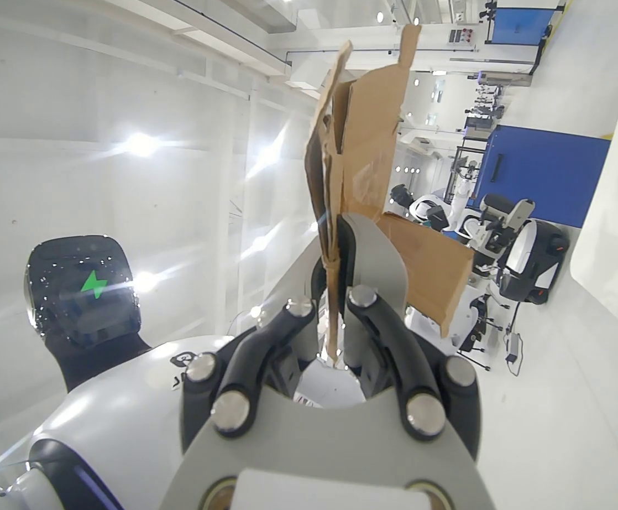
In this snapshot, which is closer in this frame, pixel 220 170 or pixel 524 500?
pixel 524 500

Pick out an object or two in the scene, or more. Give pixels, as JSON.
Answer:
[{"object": "carton", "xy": [360, 141]}]

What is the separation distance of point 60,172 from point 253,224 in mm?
3673

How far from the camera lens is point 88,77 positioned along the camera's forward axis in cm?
365.9

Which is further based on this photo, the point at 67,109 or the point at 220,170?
the point at 220,170

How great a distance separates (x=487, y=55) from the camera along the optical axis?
4.811 meters

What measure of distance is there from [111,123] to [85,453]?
5319 mm

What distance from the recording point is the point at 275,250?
727.6cm

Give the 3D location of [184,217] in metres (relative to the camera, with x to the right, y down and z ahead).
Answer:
(-2.432, -0.762, 5.328)

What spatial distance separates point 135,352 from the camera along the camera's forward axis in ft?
1.578

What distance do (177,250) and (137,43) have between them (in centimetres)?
362.4

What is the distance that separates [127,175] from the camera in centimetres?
441.8

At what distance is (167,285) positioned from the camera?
552.2cm

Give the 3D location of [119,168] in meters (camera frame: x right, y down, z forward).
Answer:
(-3.114, -1.422, 4.306)

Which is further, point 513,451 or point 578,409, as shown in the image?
point 513,451

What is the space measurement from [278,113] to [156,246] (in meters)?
3.958

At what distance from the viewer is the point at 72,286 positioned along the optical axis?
453mm

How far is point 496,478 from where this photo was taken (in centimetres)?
184.6
